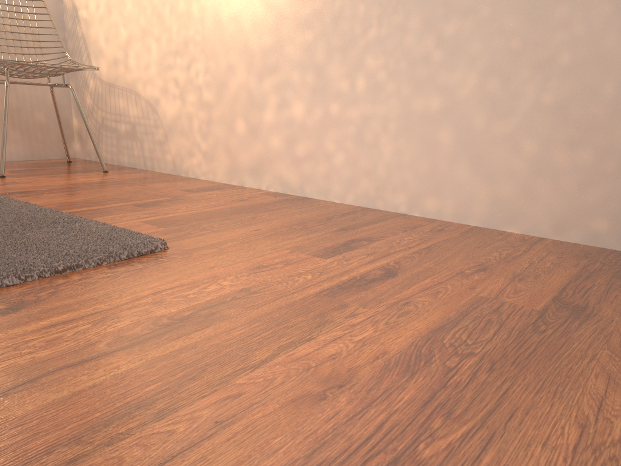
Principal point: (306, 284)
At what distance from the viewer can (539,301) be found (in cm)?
109

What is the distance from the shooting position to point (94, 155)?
2943 mm

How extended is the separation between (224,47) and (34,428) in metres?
2.01

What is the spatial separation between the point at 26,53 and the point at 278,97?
4.90 ft

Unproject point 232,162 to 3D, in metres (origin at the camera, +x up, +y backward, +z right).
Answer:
(0.54, -2.36, -0.33)

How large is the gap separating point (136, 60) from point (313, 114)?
1.08 meters

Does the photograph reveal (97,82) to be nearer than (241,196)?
No

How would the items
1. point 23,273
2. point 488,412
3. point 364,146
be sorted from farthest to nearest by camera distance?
point 364,146, point 23,273, point 488,412

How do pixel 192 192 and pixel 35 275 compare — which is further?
pixel 192 192

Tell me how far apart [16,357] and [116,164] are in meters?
2.31

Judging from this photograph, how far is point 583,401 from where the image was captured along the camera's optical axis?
2.33 feet

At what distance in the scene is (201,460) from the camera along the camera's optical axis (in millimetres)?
554

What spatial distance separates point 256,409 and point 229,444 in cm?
8

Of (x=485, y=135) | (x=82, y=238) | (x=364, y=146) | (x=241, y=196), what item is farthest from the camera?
(x=241, y=196)

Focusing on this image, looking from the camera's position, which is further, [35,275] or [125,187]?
[125,187]

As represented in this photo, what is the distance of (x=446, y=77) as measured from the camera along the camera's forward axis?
5.66ft

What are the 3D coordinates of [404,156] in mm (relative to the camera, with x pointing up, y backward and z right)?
(448, -1872, 344)

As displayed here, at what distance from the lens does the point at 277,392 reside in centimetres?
69

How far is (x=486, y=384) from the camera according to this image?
0.74 m

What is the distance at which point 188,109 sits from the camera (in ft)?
8.00

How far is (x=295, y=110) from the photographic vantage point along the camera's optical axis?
210 centimetres

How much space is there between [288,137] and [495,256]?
41.9 inches

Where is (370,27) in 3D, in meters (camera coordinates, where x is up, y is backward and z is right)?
(0.89, -1.84, 0.22)
